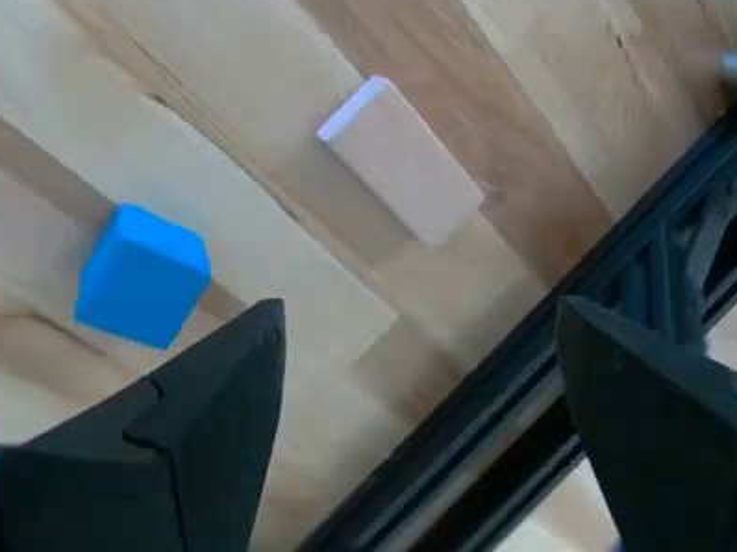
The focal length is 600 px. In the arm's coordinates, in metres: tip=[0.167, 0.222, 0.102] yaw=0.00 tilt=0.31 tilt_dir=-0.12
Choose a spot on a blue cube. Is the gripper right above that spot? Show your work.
Blue cube: at (147, 271)
Spot straight below the gripper: (299, 151)
Gap right in the picture ~ -0.054 m
Gap up in the picture ~ -0.023 m
Picture right, in the arm's axes = (cos(yaw), sin(yaw)) = (cos(0.00), sin(0.00)) = (1.000, 0.000)
Picture up, in the arm's axes = (-sin(yaw), cos(yaw)) = (0.000, 1.000)
Move = gap right * picture right + gap up * picture up = -0.054 * (1.000, 0.000) + (-0.023) * (0.000, 1.000) = (-0.054, -0.023) m
Target = tip + move = (0.167, 0.222) + (-0.054, -0.023) = (0.113, 0.199) m
Distance to move = sqrt((-0.054)**2 + (-0.023)**2) = 0.059 m
Lined up (within 0.02 m)? 0.059 >= 0.02, so no
